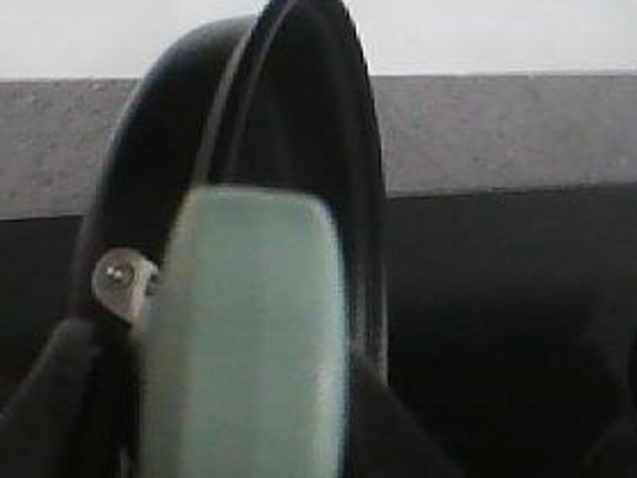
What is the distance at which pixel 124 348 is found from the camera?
0.127 m

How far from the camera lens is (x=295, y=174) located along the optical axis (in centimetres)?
26.0

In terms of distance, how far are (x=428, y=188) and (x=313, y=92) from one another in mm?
365

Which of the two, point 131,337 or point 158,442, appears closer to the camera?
point 158,442

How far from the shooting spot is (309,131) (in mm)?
261

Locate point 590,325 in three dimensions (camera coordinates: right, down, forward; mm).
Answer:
(133, 42, 572)

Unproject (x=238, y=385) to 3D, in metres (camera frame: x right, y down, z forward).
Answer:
(-0.006, 0.012, 0.091)

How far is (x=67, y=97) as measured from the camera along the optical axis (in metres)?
0.572

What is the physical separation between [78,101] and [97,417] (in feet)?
1.588

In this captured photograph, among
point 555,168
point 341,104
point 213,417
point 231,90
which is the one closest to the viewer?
point 213,417

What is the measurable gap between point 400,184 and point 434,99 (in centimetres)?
9.6

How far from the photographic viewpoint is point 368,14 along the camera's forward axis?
624 millimetres

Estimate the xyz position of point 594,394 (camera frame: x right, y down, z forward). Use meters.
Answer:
(0.126, 0.070, 0.538)

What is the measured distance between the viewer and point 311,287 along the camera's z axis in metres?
0.096

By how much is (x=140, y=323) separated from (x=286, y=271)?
0.096ft

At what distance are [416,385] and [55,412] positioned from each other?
408mm

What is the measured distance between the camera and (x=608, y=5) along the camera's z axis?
2.276 ft

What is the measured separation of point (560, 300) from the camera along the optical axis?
58.0cm

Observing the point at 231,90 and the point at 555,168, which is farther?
the point at 555,168

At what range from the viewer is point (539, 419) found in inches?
20.22

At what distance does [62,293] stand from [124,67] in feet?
0.529

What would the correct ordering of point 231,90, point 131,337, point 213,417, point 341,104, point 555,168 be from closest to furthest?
point 213,417 → point 131,337 → point 231,90 → point 341,104 → point 555,168
